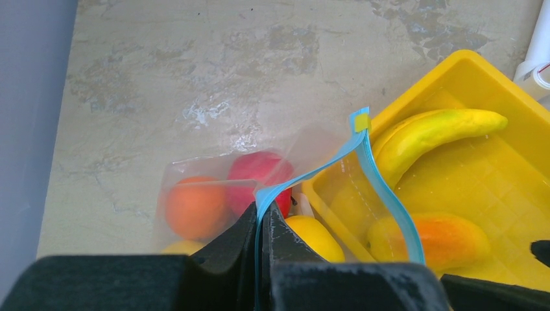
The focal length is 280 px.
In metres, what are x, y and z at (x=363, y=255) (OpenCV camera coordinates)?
(0.082, 0.095, 0.269)

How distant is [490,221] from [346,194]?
16.6 centimetres

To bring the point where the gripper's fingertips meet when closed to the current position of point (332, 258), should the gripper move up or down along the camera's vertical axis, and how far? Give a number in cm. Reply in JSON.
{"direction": "down", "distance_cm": 6.4}

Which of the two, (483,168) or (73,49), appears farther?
(73,49)

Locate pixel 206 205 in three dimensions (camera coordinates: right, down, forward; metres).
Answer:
(-0.075, 0.048, 0.287)

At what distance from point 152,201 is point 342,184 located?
0.815 ft

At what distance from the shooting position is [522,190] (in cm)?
32.2

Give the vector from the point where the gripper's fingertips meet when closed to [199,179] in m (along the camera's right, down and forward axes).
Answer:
(-0.079, -0.001, 0.155)

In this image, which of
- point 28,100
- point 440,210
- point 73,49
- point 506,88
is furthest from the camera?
point 73,49

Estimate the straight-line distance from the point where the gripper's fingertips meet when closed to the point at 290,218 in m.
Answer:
0.128

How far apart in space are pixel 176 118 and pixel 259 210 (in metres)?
0.313

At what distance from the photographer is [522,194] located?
321 millimetres

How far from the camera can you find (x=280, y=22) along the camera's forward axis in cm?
41.2

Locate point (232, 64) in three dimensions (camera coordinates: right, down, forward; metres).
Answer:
(-0.068, -0.136, 0.404)

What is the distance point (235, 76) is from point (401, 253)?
307 millimetres

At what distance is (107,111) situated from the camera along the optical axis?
0.409 meters

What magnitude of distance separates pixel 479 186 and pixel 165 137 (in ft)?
1.334

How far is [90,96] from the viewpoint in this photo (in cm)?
41.8

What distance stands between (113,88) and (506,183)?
544mm

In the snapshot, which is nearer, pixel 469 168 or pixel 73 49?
pixel 469 168

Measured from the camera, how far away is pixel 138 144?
15.38 inches

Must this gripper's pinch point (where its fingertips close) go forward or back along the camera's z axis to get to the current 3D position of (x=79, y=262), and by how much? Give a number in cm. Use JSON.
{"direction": "back", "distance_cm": 11.6}

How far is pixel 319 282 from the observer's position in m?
0.031

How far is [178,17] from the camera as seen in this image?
0.434 m

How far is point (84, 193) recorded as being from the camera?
0.383 meters

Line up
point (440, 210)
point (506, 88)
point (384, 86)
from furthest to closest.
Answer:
point (384, 86)
point (440, 210)
point (506, 88)
